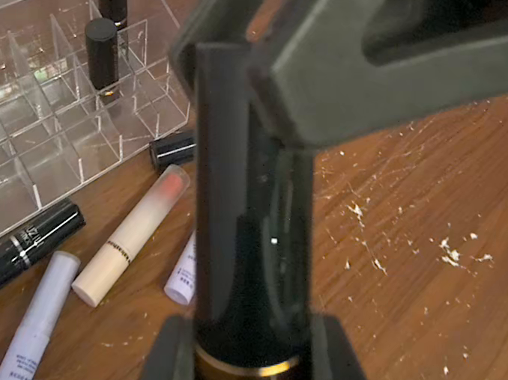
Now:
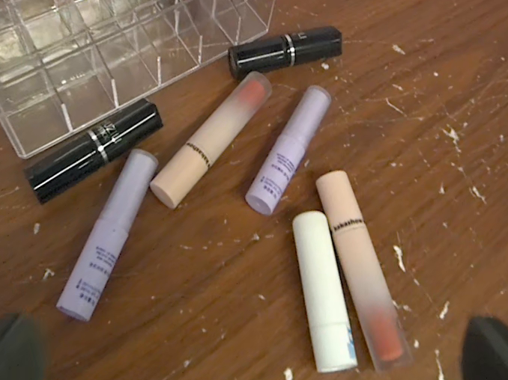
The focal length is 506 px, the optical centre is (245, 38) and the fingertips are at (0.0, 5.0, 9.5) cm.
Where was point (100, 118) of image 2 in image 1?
[23, 222]
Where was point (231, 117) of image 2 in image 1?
[150, 211]
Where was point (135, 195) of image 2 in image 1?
[56, 298]
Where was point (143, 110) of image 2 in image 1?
[65, 211]
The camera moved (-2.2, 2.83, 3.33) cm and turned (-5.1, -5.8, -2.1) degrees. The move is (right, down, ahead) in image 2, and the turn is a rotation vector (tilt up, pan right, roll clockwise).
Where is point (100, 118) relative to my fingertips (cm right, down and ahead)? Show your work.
Same point in image 1: (23, 222)
Lens distortion: small, but non-square pixels can throw off triangulation
Depth by eye ≈ 30.6 cm
Right of the camera ≈ -8.7 cm
Down from the camera ≈ 4.5 cm
From the fingertips = (right, down, depth) − fingertips = (-8.7, 4.5, 30.6) − (0.0, 5.0, 9.5) = (-8.7, -0.5, 21.1) cm
Would closing now pinch that exact spot? no
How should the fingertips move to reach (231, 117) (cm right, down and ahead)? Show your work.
Same point in image 1: (150, 211)
Lens distortion: small, but non-square pixels can throw off triangulation
Depth by eye ≈ 29.9 cm
Right of the camera ≈ -0.8 cm
Down from the camera ≈ 4.3 cm
From the fingertips = (right, down, depth) − fingertips = (-0.8, 4.3, 29.9) − (0.0, 5.0, 9.5) = (-0.8, -0.7, 20.4) cm
Would closing now pinch that exact spot? no
